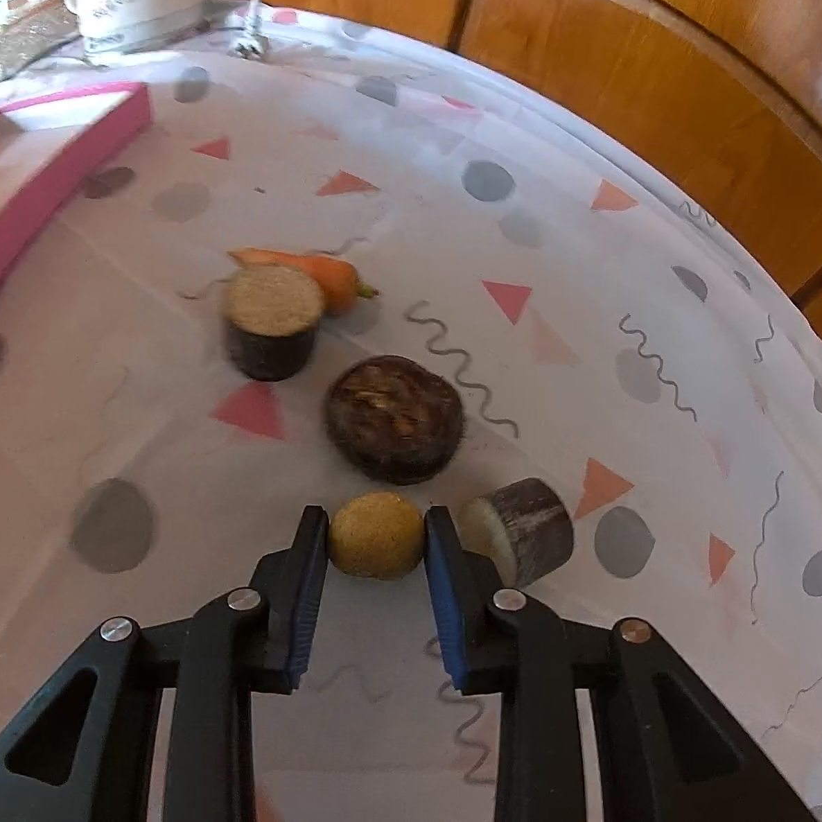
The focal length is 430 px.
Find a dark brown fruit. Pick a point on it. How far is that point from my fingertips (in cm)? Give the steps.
Where the fingertips would meet: at (378, 522), depth ≈ 12.9 cm
Dark brown fruit: at (393, 416), depth ≈ 12.9 cm
Forward = object depth - fingertip depth = 12.9 - 12.9 = 0.0 cm
Right of the fingertips ≈ 0.4 cm
Down from the fingertips ≈ -3.3 cm
Straight-line distance = √(forward² + right² + down²) = √(0.0² + 0.4² + (-3.3)²) = 3.3 cm
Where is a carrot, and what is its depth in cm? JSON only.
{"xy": [339, 282], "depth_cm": 15.3}
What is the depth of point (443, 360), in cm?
16.9
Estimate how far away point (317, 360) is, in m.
0.16
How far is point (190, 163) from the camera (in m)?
0.20
